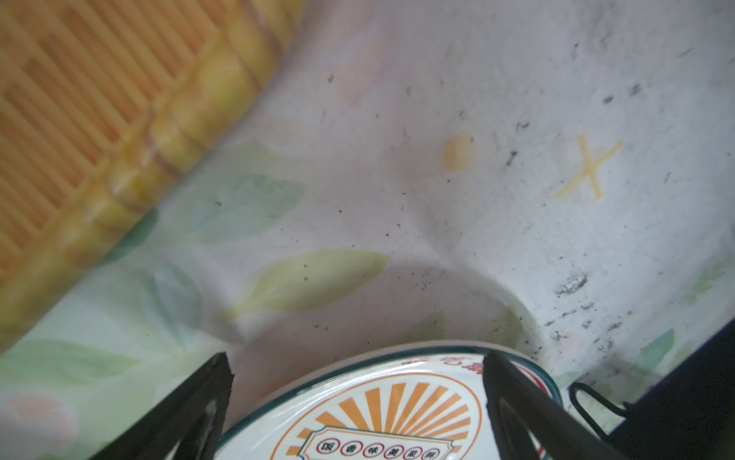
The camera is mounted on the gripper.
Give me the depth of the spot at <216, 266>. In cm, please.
Looks like 9.1 cm.

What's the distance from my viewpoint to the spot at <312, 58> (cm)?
7.3 cm from the camera.

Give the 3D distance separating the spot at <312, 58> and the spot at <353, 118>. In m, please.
0.019 m

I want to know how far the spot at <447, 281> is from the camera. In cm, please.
The depth is 11.6 cm.

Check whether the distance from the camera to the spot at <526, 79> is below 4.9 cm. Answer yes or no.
No

